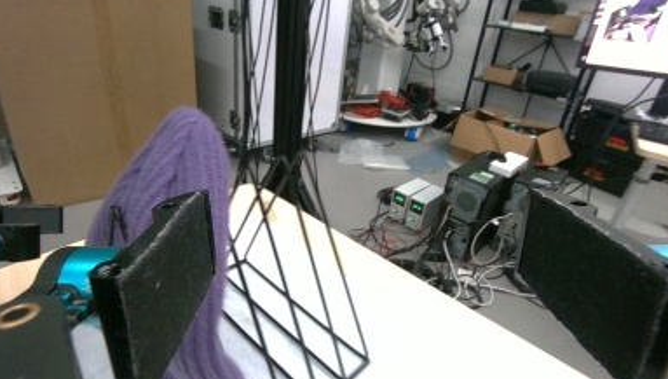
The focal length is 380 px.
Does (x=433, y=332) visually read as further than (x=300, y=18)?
No

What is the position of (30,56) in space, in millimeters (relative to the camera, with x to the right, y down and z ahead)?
(-1125, -492, 1379)

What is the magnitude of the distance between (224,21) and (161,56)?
424 millimetres

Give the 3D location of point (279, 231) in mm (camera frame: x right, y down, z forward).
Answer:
(-74, 58, 518)

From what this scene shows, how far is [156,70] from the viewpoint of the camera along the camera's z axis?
1689 millimetres

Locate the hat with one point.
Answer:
[177,161]

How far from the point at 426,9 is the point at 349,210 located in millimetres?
1746

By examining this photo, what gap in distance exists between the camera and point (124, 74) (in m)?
1.608

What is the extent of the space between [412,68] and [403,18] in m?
0.792

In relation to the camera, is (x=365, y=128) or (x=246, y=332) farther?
(x=365, y=128)

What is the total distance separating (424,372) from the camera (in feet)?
1.118

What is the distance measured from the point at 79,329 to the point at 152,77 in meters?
1.601

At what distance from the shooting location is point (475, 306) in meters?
1.369

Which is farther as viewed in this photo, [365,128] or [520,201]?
[365,128]

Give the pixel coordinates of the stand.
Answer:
(295, 283)

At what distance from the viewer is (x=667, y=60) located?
4.008ft

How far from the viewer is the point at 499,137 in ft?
7.711

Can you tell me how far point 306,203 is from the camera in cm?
149.4

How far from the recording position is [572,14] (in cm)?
255.8
